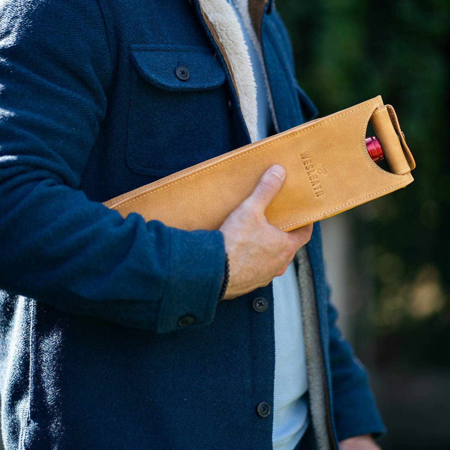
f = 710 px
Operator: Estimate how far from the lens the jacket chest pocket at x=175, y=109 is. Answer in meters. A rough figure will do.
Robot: I'd estimate 0.78 meters.
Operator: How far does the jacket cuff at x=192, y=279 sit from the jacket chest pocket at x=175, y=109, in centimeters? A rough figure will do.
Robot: My estimate is 20 centimeters.
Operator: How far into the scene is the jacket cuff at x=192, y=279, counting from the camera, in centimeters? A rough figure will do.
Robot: I'd say 69 centimeters.
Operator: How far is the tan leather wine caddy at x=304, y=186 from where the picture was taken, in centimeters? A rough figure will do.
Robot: 77 centimeters from the camera.
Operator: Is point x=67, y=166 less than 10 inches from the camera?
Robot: No
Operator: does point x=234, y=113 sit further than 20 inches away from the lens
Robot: Yes
